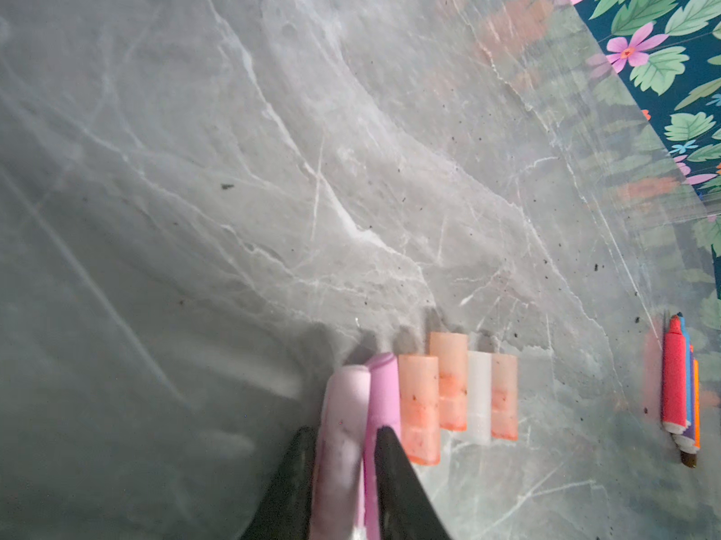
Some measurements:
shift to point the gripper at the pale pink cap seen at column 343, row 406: 0 centimetres left, then 1 centimetre up.
